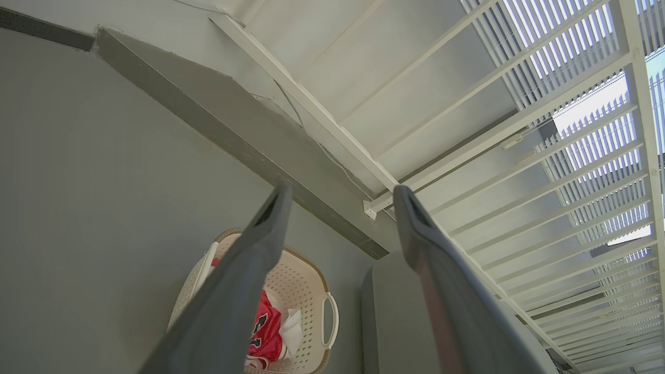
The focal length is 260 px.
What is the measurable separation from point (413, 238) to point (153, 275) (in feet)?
1.81

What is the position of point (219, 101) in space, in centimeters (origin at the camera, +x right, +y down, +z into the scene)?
(-34.4, -26.0, 76.1)

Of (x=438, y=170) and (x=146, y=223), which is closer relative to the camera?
(x=146, y=223)

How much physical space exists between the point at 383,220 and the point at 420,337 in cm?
65.7

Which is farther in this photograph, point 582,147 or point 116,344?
point 582,147

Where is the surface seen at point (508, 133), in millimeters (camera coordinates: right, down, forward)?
(631, -191, 889)

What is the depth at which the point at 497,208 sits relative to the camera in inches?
46.15

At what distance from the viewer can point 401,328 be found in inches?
25.56

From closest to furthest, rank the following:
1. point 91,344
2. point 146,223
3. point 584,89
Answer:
point 91,344 < point 146,223 < point 584,89

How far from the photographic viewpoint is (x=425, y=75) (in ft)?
3.23

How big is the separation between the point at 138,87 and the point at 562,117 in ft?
4.51

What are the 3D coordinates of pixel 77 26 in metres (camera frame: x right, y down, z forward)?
(-0.588, -0.369, 0.536)

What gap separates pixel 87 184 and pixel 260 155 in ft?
1.36

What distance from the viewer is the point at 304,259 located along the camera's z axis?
1.929 feet

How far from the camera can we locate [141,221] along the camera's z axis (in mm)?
501

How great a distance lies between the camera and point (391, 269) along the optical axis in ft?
2.60

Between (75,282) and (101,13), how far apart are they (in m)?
0.58

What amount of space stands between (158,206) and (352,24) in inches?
26.02

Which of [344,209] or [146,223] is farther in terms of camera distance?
[344,209]

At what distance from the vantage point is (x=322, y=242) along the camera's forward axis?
89.8 cm

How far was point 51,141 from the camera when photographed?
445 mm

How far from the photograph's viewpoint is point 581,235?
121.7cm

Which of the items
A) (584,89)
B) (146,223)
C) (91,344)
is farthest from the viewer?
(584,89)
